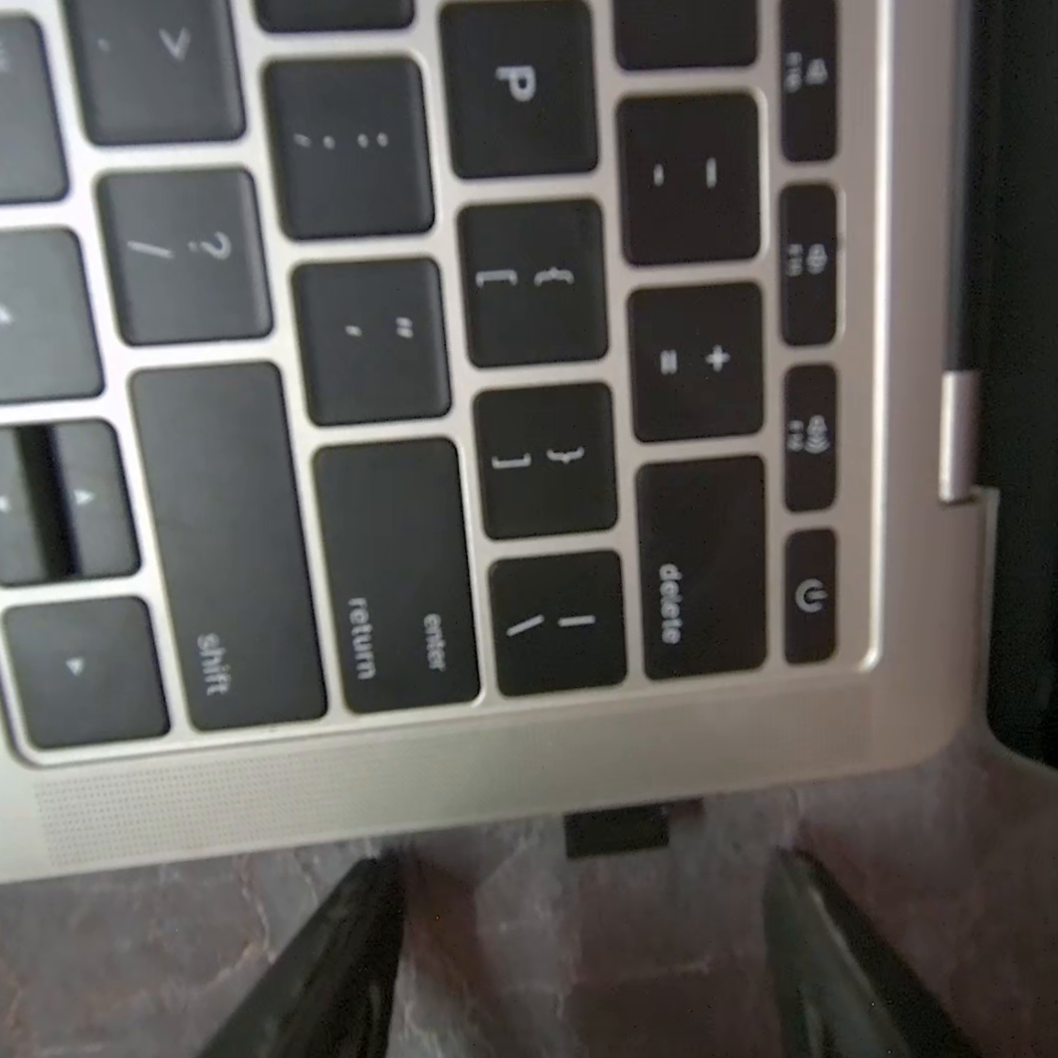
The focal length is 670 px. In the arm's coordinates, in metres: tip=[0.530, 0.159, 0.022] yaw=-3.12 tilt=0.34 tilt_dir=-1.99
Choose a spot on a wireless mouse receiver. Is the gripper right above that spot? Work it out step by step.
Wireless mouse receiver: pixel (615, 830)
Going straight down, the gripper lands at: (576, 871)
Offset right in the image ≈ 0.004 m
Offset up in the image ≈ 0.010 m
Image right, in the arm's axes = (cos(yaw), sin(yaw)) = (cos(-3.12), sin(-3.12)) = (-1.000, -0.022)
Image up, in the arm's axes = (-sin(yaw), cos(yaw)) = (0.022, -1.000)
Move = offset right · image right + offset up · image up = 0.004 · (-1.000, -0.022) + 0.010 · (0.022, -1.000) = (-0.004, -0.010) m
Target = tip + move = (0.530, 0.159) + (-0.004, -0.010) = (0.526, 0.149) m
Distance to move = √((-0.004)² + (-0.010)²) = 0.011 m
Lined up (within 0.02 m)? 0.011 < 0.02, so yes
